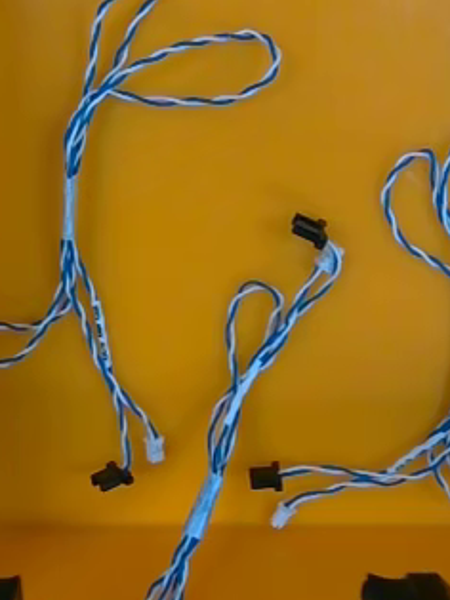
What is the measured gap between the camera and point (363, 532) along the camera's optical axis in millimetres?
269

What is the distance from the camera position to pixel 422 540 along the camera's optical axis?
0.267 metres

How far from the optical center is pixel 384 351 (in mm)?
247

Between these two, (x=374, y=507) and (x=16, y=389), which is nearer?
(x=16, y=389)

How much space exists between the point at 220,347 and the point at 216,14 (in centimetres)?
10.3

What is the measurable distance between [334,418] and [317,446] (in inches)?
0.47

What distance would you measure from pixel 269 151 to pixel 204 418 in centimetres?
9.0

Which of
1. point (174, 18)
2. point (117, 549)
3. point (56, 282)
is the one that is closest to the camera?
point (174, 18)

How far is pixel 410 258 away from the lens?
0.236 m

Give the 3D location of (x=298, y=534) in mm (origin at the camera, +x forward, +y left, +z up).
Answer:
(267, -25, -80)

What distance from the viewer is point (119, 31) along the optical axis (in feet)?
0.685

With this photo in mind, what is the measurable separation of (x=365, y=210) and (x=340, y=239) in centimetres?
1.2

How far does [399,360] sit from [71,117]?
0.423 ft

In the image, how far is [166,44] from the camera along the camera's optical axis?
0.211m

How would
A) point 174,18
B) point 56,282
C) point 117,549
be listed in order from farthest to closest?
point 117,549 → point 56,282 → point 174,18

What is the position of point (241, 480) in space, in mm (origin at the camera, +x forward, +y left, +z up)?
(262, -5, -61)

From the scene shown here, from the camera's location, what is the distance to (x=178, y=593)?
0.225 m

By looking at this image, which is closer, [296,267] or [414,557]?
[296,267]

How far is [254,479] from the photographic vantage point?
25.6cm

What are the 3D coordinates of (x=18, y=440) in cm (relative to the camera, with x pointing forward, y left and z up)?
(25.2, 6.9, -4.6)

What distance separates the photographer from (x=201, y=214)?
9.01 inches

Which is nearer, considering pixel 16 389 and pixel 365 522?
pixel 16 389

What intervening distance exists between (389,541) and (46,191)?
0.164 meters
